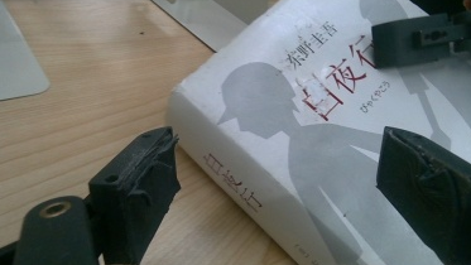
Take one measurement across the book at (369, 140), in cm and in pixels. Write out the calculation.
Real span ≈ 15.5 cm
Opposite edges: (274, 239), (453, 56)
Span in the image = √((453 − 274)² + (239 − 56)²) = 256 px
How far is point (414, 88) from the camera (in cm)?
15.6
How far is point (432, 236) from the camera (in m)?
0.074
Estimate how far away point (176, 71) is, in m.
0.235
